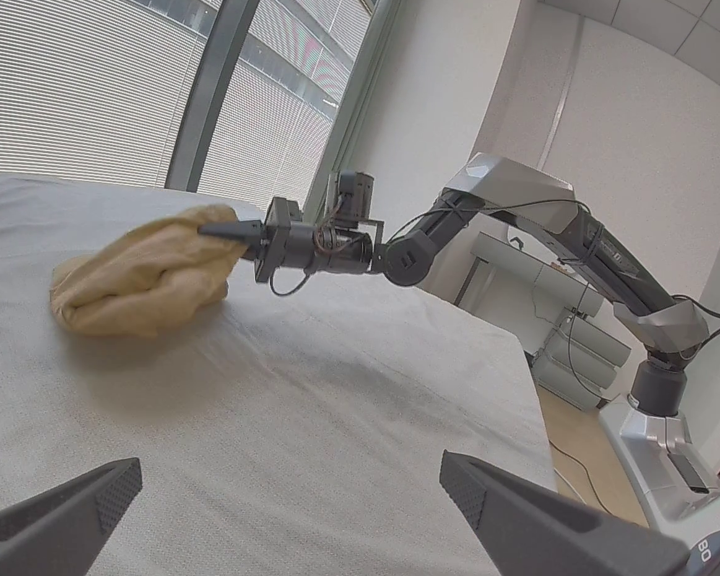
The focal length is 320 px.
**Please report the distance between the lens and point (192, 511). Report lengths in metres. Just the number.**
0.164

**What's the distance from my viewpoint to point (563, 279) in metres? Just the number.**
2.226

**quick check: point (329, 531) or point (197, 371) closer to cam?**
point (329, 531)

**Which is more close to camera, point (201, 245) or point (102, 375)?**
point (102, 375)

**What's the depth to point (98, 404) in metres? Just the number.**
0.190

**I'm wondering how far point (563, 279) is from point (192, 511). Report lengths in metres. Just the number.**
2.614

